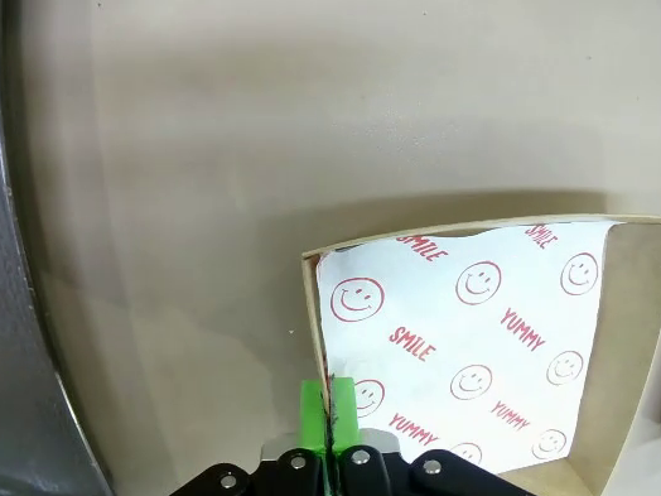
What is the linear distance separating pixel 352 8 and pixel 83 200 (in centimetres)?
10.6

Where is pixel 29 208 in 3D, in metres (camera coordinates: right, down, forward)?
(-0.105, -0.015, 0.136)

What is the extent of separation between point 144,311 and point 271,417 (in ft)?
0.210

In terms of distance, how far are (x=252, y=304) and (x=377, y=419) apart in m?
0.070

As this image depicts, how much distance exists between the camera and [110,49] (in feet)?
0.404

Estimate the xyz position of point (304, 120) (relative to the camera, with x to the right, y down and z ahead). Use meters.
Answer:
(-0.008, -0.039, 0.136)

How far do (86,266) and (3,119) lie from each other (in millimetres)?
61

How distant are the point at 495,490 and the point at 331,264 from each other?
0.288 ft

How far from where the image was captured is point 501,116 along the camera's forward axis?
140 millimetres

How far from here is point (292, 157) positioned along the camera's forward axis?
0.457ft

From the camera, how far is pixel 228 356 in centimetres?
15.9

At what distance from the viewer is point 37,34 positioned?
0.118 metres

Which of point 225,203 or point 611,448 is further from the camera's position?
point 611,448

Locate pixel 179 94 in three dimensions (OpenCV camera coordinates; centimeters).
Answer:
(-4.6, -4.8, 13.0)

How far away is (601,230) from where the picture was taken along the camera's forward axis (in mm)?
156

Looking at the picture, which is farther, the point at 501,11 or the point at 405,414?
the point at 405,414

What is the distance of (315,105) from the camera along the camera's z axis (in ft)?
0.443

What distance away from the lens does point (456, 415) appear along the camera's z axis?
17.7 centimetres

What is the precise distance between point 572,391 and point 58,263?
0.715 ft

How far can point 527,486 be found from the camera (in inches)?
7.22

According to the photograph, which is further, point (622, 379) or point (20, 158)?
point (622, 379)
